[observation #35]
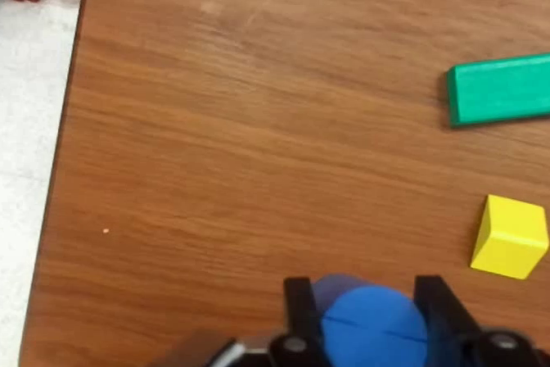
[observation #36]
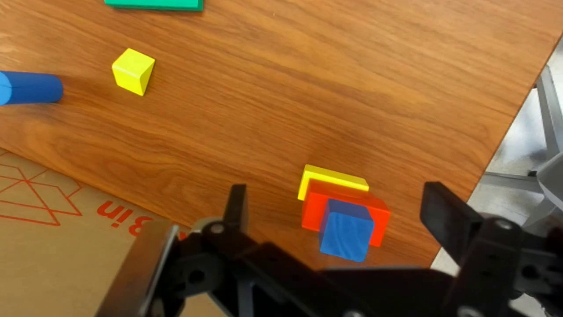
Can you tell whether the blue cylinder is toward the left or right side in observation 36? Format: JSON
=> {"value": "left"}
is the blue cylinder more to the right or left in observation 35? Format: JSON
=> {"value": "right"}
